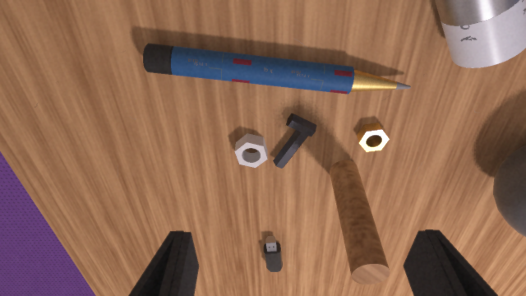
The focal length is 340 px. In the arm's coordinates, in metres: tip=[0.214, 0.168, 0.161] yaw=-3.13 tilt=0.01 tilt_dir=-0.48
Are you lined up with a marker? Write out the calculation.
Marker: pixel (261, 70)
Going straight down, the gripper lands at: (286, 78)
Gap right in the image ~ -0.013 m
Gap up in the image ~ 0.005 m
Image right, in the arm's axes = (cos(yaw), sin(yaw)) = (cos(-3.13), sin(-3.13)) = (-1.000, -0.012)
Image up, in the arm's axes = (-sin(yaw), cos(yaw)) = (0.012, -1.000)
Move = gap right * image right + gap up * image up = -0.013 * (-1.000, -0.012) + 0.005 * (0.012, -1.000) = (0.013, -0.005) m
Target = tip + move = (0.214, 0.168) + (0.013, -0.005) = (0.227, 0.163) m
Distance to move = sqrt(0.013**2 + (-0.005)**2) = 0.014 m
Lined up (within 0.02 m)? 0.014 < 0.02, so yes
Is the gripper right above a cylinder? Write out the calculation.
Cylinder: pixel (357, 225)
Going straight down, the gripper lands at: (286, 78)
Gap right in the image ~ 0.041 m
Gap up in the image ~ -0.070 m
Image right, in the arm's axes = (cos(yaw), sin(yaw)) = (cos(-3.13), sin(-3.13)) = (-1.000, -0.012)
Image up, in the arm's axes = (-sin(yaw), cos(yaw)) = (0.012, -1.000)
Move = gap right * image right + gap up * image up = 0.041 * (-1.000, -0.012) + (-0.070) * (0.012, -1.000) = (-0.042, 0.070) m
Target = tip + move = (0.214, 0.168) + (-0.042, 0.070) = (0.172, 0.238) m
Distance to move = sqrt((-0.042)**2 + 0.070**2) = 0.082 m
Lined up (within 0.02 m)? 0.082 >= 0.02, so no
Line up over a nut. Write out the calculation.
Nut: pixel (251, 156)
Going straight down, the gripper lands at: (286, 78)
Gap right in the image ~ -0.022 m
Gap up in the image ~ -0.064 m
Image right, in the arm's axes = (cos(yaw), sin(yaw)) = (cos(-3.13), sin(-3.13)) = (-1.000, -0.012)
Image up, in the arm's axes = (-sin(yaw), cos(yaw)) = (0.012, -1.000)
Move = gap right * image right + gap up * image up = -0.022 * (-1.000, -0.012) + (-0.064) * (0.012, -1.000) = (0.021, 0.064) m
Target = tip + move = (0.214, 0.168) + (0.021, 0.064) = (0.235, 0.232) m
Distance to move = sqrt(0.021**2 + 0.064**2) = 0.067 m
Already lined up (within 0.02 m)? 0.067 >= 0.02, so no
